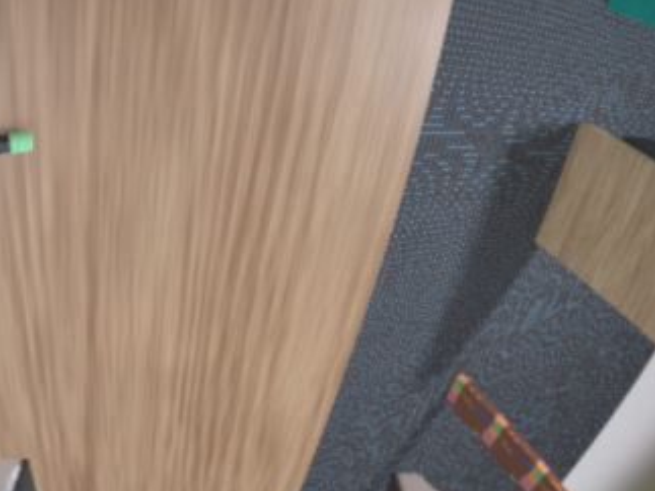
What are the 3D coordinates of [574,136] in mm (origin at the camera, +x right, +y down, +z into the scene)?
(859, -368, 1903)

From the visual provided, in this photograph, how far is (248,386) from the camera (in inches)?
17.26

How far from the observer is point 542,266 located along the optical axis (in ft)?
7.413

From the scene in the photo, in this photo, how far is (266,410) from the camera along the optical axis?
0.469 metres

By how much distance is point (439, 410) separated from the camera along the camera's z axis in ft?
8.118

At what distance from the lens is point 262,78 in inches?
11.95

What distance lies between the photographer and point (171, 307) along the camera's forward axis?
1.163 ft

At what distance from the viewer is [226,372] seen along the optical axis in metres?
0.416

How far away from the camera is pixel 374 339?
6.187 ft

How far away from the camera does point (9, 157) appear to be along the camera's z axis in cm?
24.8
